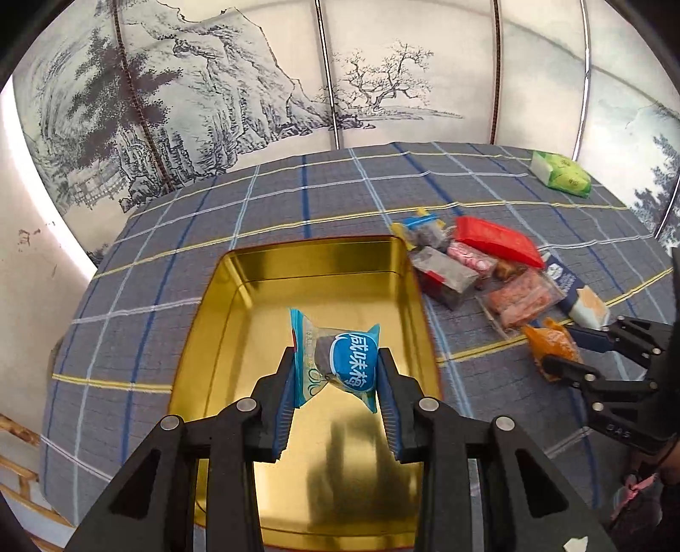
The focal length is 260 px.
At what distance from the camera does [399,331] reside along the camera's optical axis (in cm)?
22.2

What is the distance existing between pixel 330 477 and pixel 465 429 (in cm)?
12.7

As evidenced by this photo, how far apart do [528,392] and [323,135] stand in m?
0.70

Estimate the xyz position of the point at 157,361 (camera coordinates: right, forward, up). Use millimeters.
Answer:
(-191, 220, -77)

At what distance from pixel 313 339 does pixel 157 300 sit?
278 millimetres

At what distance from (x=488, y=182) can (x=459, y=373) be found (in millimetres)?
373

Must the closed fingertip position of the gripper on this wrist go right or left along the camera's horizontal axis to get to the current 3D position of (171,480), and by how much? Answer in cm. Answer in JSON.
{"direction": "left", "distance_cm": 4.1}

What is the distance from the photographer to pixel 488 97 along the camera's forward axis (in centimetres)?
52.0

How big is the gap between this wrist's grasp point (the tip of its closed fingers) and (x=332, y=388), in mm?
76

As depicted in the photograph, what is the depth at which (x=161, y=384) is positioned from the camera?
20.3 centimetres

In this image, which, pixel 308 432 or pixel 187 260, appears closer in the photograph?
pixel 308 432

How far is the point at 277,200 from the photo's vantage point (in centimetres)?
39.8

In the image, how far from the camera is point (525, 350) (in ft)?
0.62

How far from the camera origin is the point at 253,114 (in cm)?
53.2

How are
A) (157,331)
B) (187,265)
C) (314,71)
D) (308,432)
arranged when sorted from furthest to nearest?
(314,71)
(187,265)
(157,331)
(308,432)

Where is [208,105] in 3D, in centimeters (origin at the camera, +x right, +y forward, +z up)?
(-32.7, 47.5, 46.0)

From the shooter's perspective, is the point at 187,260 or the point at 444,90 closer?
the point at 187,260

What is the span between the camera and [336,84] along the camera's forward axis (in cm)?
51.6

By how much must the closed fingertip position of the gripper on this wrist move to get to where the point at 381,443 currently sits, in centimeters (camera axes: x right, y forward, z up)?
(3.0, 3.1, -7.5)

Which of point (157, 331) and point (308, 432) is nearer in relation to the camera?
point (308, 432)

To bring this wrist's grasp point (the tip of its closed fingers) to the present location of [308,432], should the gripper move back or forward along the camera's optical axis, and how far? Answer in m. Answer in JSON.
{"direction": "forward", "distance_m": 0.041}

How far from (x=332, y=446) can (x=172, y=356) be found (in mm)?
182

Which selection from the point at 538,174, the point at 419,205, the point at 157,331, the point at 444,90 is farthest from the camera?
the point at 444,90

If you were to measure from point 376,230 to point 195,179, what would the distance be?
23.38 inches

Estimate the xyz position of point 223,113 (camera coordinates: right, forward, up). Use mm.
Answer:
(-290, 506, 445)

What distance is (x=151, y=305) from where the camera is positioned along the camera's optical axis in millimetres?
276

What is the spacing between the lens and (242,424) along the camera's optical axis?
2.64 inches
